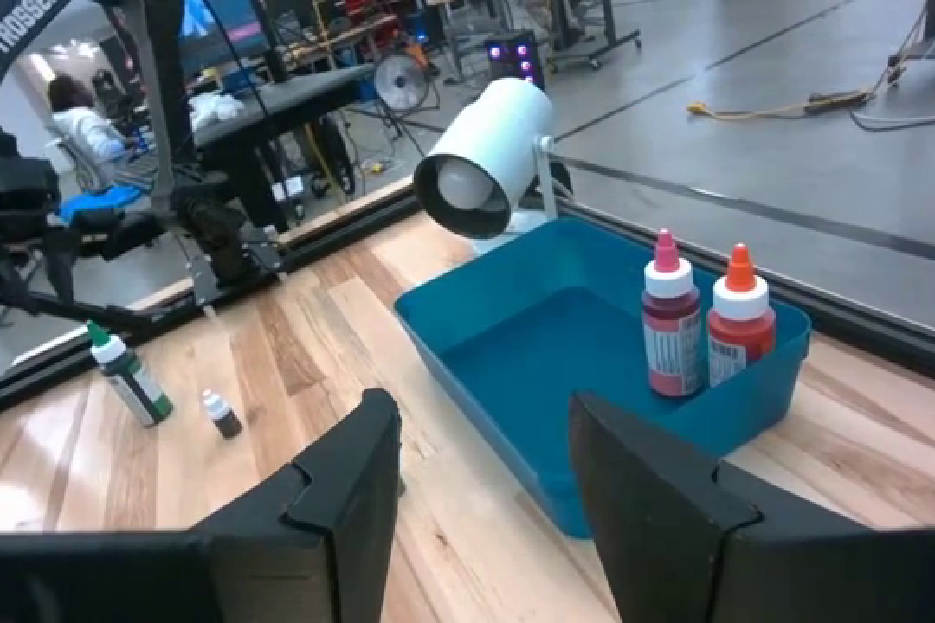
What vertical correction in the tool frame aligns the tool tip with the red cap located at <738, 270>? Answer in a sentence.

The TCP, moving up or down in gripper coordinates to center on the red cap located at <738, 270>, needs to go 30 mm down.

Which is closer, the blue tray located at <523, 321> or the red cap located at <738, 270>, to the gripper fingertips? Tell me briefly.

the red cap

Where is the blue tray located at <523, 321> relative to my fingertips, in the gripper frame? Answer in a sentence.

Go 74 mm to the right, 134 mm down and 394 mm forward.

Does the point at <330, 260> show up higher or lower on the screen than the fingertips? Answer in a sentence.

In the shot, the point at <330, 260> appears higher than the fingertips.

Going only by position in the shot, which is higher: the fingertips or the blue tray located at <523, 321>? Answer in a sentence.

In the shot, the blue tray located at <523, 321> appears higher than the fingertips.

